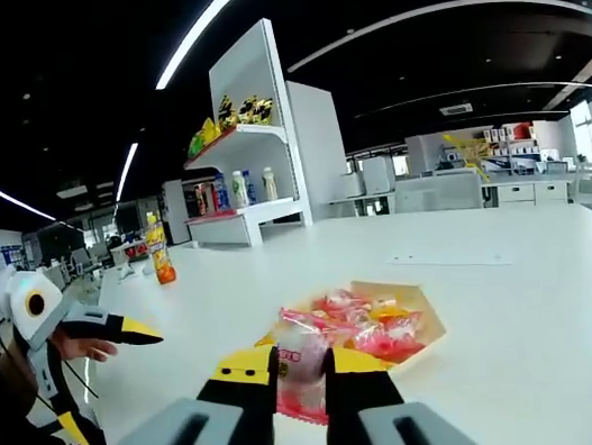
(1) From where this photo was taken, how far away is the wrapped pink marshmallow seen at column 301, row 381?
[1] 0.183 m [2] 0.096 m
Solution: 2
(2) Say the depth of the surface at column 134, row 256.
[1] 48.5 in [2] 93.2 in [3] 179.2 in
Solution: 1
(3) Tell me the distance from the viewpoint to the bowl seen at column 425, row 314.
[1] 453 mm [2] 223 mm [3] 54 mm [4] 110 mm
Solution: 2
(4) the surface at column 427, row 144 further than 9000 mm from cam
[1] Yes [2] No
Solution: 2
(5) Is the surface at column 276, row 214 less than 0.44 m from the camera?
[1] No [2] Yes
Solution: 1
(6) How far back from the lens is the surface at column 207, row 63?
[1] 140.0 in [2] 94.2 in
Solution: 2
